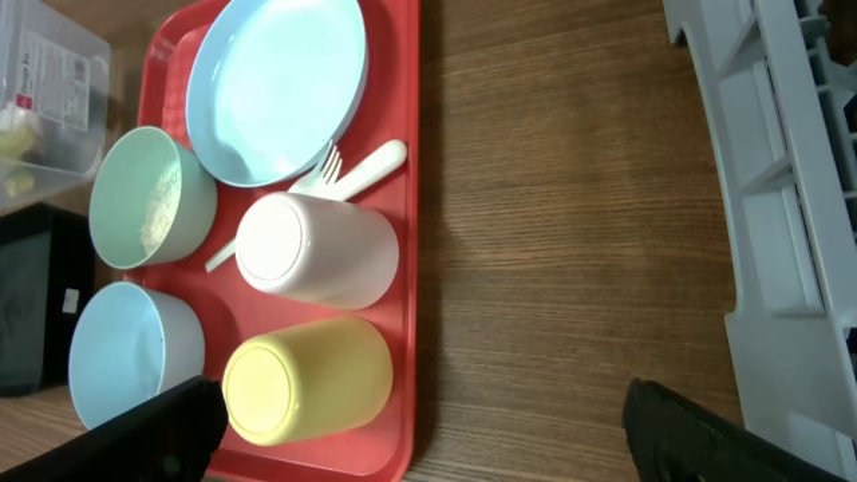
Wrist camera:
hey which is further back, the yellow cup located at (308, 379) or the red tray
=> The red tray
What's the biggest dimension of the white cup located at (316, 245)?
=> Around 10.2 cm
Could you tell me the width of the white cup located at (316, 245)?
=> Around 6.1 cm
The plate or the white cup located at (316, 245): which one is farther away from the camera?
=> The plate
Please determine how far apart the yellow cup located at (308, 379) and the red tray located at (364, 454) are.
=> Around 9.7 cm
